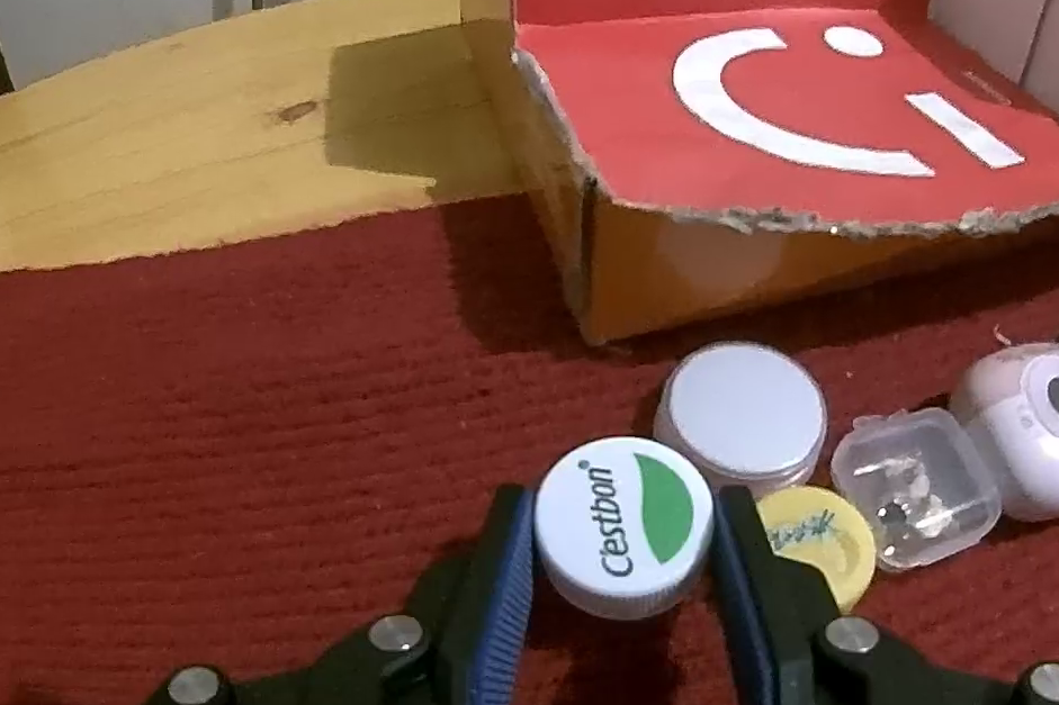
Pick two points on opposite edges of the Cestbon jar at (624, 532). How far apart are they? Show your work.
Physical span ≈ 3.3 cm
Opposite edges: (624, 437), (624, 621)
Span in the image = 621 - 437 = 184 px
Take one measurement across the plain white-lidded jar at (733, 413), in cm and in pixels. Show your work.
Physical span ≈ 3.9 cm
Opposite edges: (661, 394), (826, 439)
Span in the image = √((826 - 661)² + (439 - 394)²) = 171 px
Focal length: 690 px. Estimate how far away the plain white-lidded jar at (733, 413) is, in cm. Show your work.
Depth = focal length × physical span / span in the image = 690 × 3.9 / 171 = 15.7 cm
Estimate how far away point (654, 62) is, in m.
0.29
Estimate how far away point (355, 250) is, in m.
0.20
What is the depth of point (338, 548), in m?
0.14
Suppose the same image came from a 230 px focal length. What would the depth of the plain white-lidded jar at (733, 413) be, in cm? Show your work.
Depth = focal length × physical span / span in the image = 230 × 3.9 / 171 = 5.2 cm
